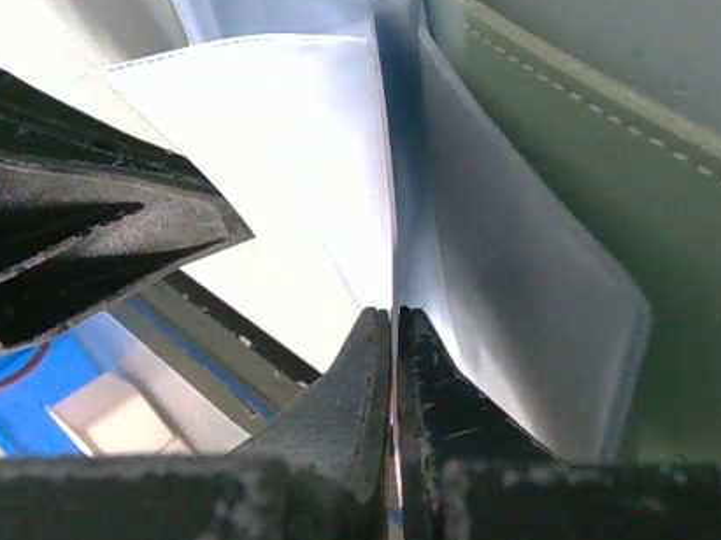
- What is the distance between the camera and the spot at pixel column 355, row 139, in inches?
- Approximately 6.0 inches.
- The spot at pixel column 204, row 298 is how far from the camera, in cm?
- Approximately 34.6 centimetres.
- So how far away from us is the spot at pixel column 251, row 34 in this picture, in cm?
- Approximately 15.7 centimetres.
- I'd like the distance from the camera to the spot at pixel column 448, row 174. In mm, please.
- Approximately 146 millimetres.
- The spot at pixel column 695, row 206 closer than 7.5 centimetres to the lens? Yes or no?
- No.
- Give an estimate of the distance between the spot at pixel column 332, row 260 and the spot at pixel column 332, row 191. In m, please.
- Approximately 0.027 metres.
